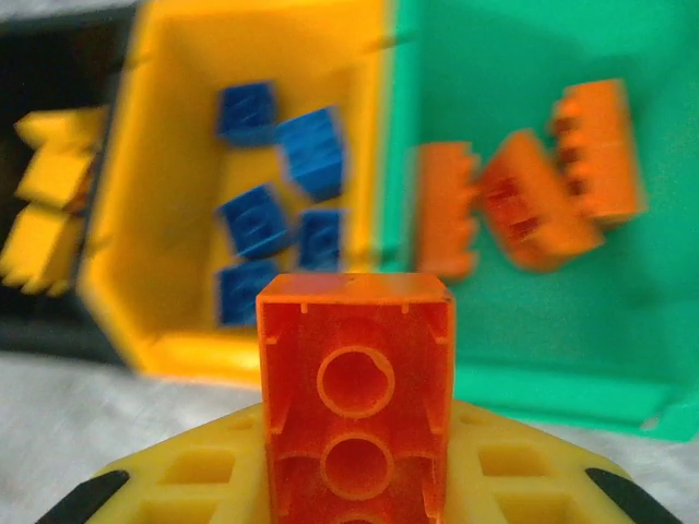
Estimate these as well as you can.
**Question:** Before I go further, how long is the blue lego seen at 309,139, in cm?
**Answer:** around 4.5 cm

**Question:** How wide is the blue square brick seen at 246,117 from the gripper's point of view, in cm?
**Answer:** around 3.2 cm

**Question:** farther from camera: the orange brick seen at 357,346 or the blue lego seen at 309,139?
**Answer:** the blue lego

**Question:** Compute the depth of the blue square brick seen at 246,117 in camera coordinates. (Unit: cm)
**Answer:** around 24.4 cm

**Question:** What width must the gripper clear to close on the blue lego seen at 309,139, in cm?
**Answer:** around 2.8 cm

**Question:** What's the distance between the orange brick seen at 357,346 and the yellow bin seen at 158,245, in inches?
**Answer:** around 6.7 in

